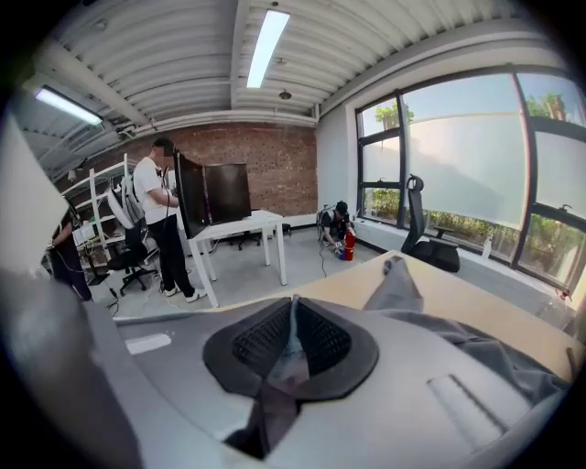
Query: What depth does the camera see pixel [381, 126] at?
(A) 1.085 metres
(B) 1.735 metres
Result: (B) 1.735 metres
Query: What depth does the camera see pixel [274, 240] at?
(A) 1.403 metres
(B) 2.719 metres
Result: (B) 2.719 metres
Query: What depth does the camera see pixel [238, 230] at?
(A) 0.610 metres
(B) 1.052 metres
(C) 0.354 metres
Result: (B) 1.052 metres
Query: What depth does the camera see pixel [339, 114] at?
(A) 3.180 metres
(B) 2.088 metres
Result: (B) 2.088 metres
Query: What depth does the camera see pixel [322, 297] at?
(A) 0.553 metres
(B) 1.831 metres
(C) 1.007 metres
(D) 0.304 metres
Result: (D) 0.304 metres
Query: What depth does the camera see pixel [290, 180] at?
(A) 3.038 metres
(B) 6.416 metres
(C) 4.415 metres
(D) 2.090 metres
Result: (A) 3.038 metres
